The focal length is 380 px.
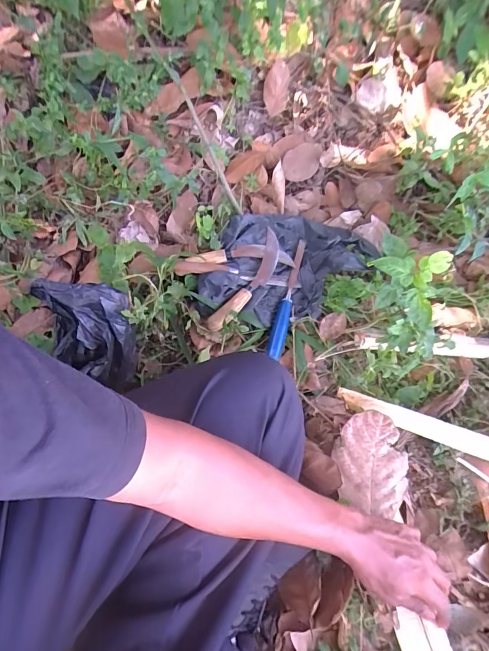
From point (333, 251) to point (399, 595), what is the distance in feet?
1.61

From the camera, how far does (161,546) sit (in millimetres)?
384

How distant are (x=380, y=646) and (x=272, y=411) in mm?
334

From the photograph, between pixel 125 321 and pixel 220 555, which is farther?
pixel 125 321

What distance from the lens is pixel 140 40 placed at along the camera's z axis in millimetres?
734

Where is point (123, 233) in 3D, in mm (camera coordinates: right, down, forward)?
(-210, -162, 669)

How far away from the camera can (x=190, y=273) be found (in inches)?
25.87

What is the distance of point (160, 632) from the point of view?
1.205 ft

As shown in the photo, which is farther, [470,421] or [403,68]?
[403,68]

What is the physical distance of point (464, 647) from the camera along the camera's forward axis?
1.502ft

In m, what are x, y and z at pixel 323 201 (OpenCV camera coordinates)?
(0.157, -0.247, 0.764)

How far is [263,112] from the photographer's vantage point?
805mm

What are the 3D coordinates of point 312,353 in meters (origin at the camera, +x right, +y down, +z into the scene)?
(0.114, 0.048, 0.643)

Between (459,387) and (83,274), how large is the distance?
2.087 ft

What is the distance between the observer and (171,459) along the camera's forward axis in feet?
0.98

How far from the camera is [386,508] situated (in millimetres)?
495

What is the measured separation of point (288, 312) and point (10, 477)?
0.48 meters

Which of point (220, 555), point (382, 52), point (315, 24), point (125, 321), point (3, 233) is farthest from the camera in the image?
point (382, 52)

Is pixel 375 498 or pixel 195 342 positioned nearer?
pixel 375 498

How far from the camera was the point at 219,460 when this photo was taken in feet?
1.07

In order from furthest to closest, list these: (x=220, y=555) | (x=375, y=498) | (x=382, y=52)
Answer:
(x=382, y=52), (x=375, y=498), (x=220, y=555)

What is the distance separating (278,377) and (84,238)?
40.1cm
